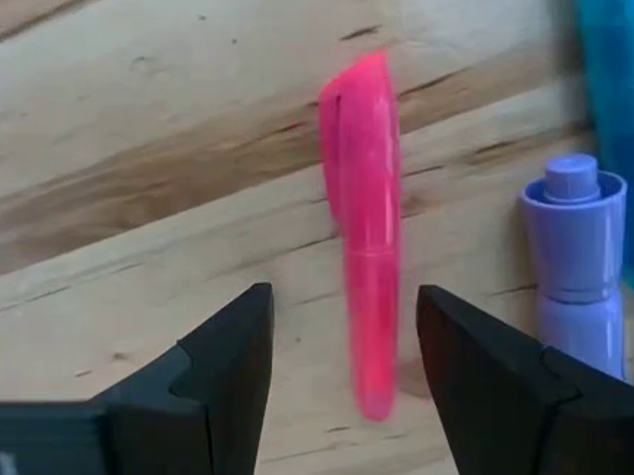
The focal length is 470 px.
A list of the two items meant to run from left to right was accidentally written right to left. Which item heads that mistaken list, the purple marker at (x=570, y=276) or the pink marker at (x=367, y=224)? The purple marker.
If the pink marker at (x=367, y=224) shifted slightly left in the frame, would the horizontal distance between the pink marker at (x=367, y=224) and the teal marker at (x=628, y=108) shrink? No.
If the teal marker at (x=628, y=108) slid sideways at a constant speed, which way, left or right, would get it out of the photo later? Left.
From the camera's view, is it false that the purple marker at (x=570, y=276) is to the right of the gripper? No.
